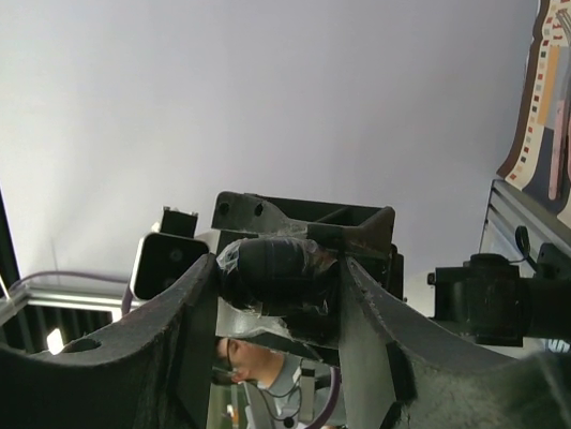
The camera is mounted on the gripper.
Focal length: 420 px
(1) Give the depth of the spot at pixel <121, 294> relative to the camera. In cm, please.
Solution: ~86.2 centimeters
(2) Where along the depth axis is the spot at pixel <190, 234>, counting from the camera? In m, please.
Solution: ~0.273 meters
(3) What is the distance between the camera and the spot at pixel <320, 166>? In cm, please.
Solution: ~71.6 centimeters
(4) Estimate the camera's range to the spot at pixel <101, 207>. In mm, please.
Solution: ~801 millimeters
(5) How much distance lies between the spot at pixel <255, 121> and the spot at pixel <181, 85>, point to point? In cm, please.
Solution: ~13.5 centimeters
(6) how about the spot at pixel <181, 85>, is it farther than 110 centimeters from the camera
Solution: No
